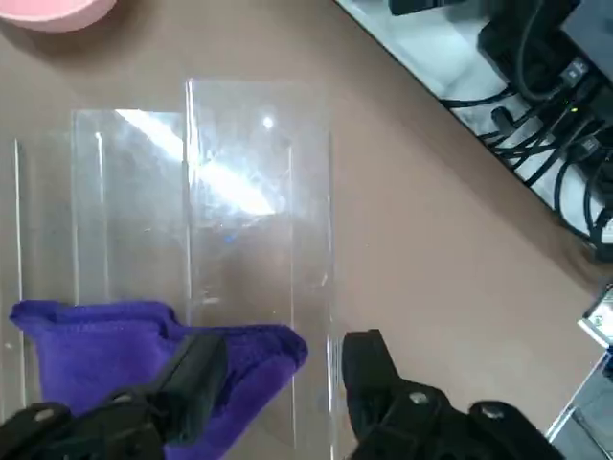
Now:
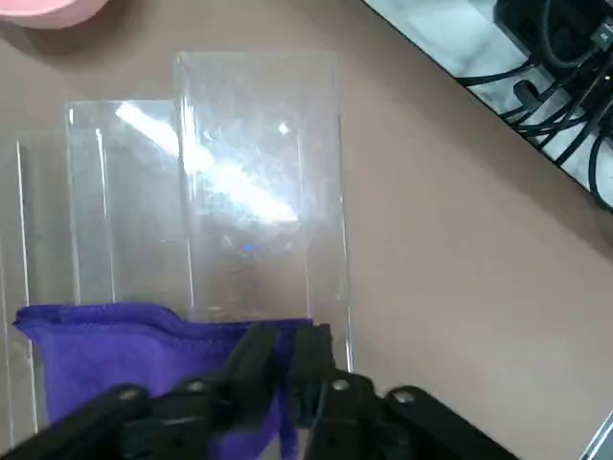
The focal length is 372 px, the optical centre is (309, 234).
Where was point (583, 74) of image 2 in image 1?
[553, 105]
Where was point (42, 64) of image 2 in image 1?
[44, 65]
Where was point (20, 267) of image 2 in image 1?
[16, 262]
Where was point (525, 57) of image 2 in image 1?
[504, 85]
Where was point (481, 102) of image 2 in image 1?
[461, 123]
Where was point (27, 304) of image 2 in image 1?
[20, 297]
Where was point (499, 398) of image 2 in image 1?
[464, 397]
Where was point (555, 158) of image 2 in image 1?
[525, 179]
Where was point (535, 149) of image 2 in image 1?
[509, 170]
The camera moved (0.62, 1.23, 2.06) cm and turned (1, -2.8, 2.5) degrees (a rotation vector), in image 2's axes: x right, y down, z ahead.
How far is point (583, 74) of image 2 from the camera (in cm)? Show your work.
Same point in image 1: (553, 105)
Lens distortion: small
With the camera's turn undone = (553, 105) rotated by (-1, 2.8, -2.5) degrees = (572, 97)
Parallax in y = 97 - 74 = 23 px
Pixels from centre = 97 - 234 = -137 px
Depth = (focal length * move down - pixels from centre * move ahead) / parallax = (372 * 1.23 - (-137) * 2.06) / 23 = (457.56 - (-282.22)) / 23 = 739.78 / 23 = 32.2 cm
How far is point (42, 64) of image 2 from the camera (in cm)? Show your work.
Same point in image 1: (44, 65)
Lens distortion: small
With the camera's turn undone = (44, 65) rotated by (-1, 2.8, -2.5) degrees = (66, 89)
Parallax in y = 89 - 64 = 25 px
Pixels from centre = 89 - 234 = -145 px
Depth = (focal length * move down - pixels from centre * move ahead) / parallax = (372 * 1.23 - (-145) * 2.06) / 25 = (457.56 - (-298.7)) / 25 = 756.26 / 25 = 30.3 cm
